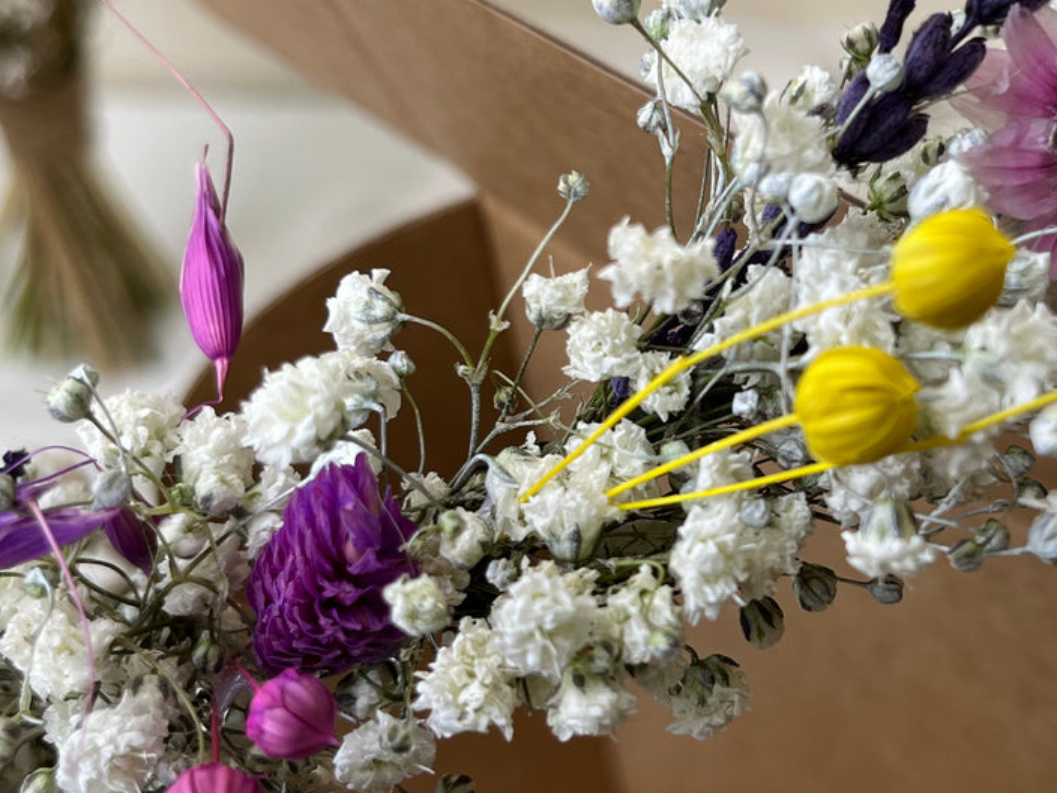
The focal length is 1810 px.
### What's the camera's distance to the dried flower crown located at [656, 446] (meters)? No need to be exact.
0.18m

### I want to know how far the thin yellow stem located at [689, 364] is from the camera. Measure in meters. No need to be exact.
0.16m

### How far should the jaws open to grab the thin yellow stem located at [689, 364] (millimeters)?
1mm

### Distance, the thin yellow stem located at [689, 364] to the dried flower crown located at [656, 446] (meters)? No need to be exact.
0.02m

